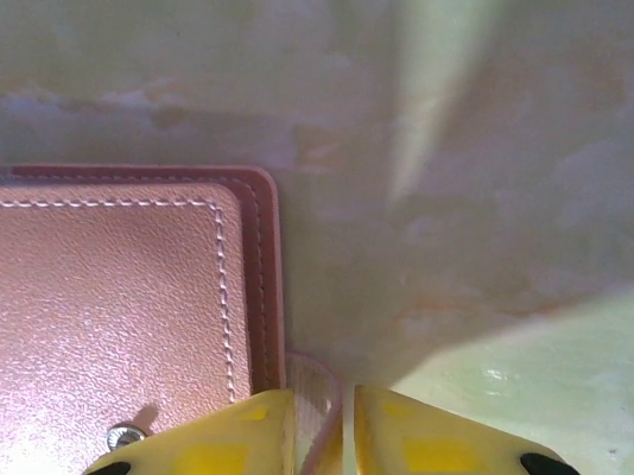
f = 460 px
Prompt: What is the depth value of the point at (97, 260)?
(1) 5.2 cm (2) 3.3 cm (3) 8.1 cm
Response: (3)

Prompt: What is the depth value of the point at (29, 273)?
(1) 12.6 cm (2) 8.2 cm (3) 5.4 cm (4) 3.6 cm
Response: (2)

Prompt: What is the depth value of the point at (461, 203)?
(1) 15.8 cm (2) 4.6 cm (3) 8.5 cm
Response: (3)

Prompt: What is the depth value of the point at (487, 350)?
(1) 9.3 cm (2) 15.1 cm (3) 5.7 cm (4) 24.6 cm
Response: (1)

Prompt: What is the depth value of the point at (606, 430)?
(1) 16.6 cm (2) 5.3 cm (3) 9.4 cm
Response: (3)

